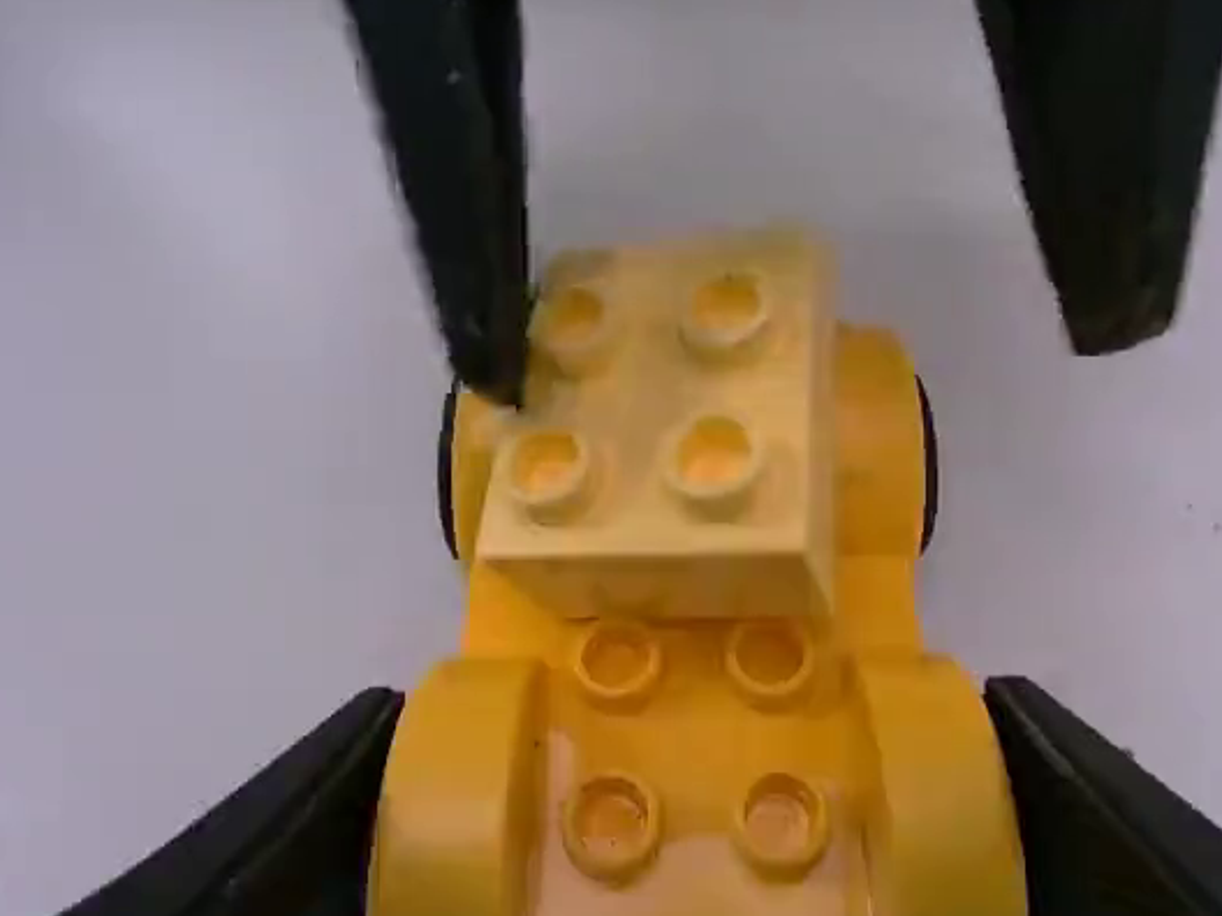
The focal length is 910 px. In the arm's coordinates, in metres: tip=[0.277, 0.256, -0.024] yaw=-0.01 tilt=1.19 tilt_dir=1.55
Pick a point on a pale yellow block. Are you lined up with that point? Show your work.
Pale yellow block: pixel (658, 417)
Spot straight below the gripper: (701, 736)
Offset right in the image: about -0.004 m
Offset up in the image: about 0.023 m
Image right, in the arm's axes = (cos(yaw), sin(yaw)) = (cos(-0.01), sin(-0.01)) = (1.000, -0.010)
Image up, in the arm's axes = (-sin(yaw), cos(yaw)) = (0.010, 1.000)
Move = offset right * image right + offset up * image up = -0.004 * (1.000, -0.010) + 0.023 * (0.010, 1.000) = (-0.004, 0.023) m
Goal = tip + move = (0.277, 0.256) + (-0.004, 0.023) = (0.273, 0.279) m
Distance to move = sqrt((-0.004)^2 + 0.023^2) = 0.023 m
Lined up (within 0.02 m)? 0.023 >= 0.02, so no
